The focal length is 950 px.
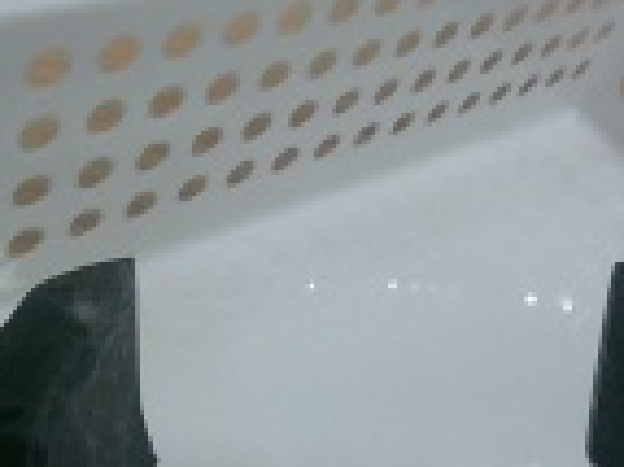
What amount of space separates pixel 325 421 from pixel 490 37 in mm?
119

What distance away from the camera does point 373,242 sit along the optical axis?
0.882 feet

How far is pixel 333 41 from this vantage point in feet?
0.732

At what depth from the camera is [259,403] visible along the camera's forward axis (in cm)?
22.0

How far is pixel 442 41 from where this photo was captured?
25.5cm

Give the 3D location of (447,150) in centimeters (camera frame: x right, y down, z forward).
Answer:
(4.2, -2.6, 30.4)

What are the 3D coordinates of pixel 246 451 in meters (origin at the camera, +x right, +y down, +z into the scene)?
(-0.015, 0.049, 0.211)

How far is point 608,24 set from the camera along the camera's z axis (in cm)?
31.2

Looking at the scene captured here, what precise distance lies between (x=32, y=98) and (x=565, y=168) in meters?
0.202

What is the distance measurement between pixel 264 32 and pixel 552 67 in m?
0.135

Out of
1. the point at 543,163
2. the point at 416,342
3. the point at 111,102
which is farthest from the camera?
the point at 543,163

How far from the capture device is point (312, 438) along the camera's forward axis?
0.219 metres

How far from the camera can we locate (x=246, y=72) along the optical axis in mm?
210

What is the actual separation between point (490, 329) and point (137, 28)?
0.441 ft

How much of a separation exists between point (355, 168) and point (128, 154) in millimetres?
87

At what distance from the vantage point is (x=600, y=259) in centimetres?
29.9

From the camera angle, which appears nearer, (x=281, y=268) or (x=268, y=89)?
(x=268, y=89)

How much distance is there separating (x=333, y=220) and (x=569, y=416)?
3.28 inches

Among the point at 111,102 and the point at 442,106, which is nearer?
the point at 111,102

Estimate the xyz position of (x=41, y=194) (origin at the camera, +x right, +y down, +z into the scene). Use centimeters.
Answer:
(-5.5, -0.8, 19.3)

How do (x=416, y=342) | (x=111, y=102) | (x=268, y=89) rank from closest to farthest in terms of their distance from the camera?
(x=111, y=102), (x=268, y=89), (x=416, y=342)

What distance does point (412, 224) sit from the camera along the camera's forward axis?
279 millimetres

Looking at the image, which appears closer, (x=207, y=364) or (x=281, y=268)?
(x=207, y=364)
